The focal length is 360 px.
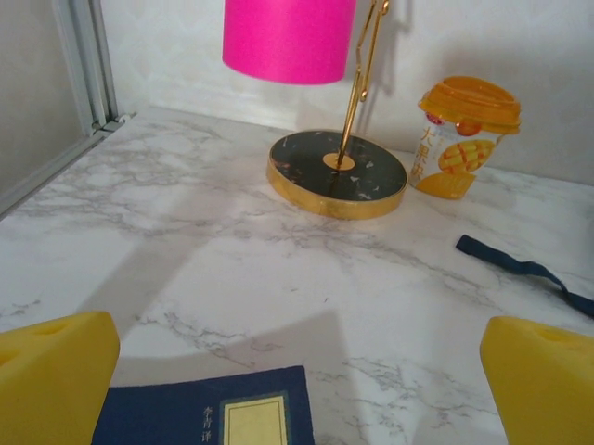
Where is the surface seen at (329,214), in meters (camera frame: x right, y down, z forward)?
(0.032, -0.006, 0.350)

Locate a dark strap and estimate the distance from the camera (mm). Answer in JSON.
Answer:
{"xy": [524, 269], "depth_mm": 320}

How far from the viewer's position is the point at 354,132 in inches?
19.14

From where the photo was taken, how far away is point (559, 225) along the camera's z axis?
397mm

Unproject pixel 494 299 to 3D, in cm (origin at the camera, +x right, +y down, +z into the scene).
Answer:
(16.2, 6.5, 29.4)

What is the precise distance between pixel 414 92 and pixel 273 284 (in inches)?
12.35

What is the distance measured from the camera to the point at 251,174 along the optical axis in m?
0.395

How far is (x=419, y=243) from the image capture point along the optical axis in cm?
34.0

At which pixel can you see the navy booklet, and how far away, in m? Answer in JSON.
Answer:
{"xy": [213, 413], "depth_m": 0.184}

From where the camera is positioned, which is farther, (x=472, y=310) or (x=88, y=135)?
(x=88, y=135)

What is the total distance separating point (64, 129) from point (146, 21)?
0.162m

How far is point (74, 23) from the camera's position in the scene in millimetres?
411

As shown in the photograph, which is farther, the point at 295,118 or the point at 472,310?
the point at 295,118

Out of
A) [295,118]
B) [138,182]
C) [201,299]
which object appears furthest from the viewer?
[295,118]

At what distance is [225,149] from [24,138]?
20.9 centimetres

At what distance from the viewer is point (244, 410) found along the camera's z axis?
0.185m

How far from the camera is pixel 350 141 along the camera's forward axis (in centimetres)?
44.4

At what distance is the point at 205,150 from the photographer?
424 mm

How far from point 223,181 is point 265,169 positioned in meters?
0.054
